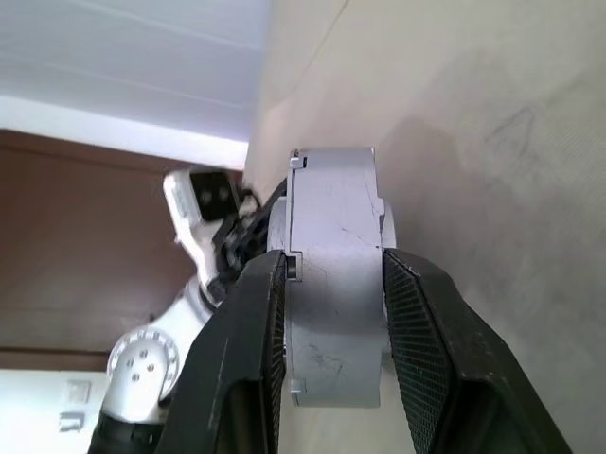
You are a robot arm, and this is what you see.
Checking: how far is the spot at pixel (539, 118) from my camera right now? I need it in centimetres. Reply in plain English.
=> The depth of the spot at pixel (539, 118) is 10.8cm.
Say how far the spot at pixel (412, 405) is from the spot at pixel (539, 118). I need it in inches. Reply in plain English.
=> In the real scene, the spot at pixel (412, 405) and the spot at pixel (539, 118) are separated by 3.5in, point to point.
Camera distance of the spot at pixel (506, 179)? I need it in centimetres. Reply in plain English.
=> The depth of the spot at pixel (506, 179) is 11.5cm.
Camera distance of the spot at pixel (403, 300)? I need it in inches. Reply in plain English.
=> Along the camera's viewing axis, the spot at pixel (403, 300) is 3.1in out.
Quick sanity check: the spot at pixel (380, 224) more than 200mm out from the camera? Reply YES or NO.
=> NO
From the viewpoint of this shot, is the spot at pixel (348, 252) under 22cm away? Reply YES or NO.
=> YES
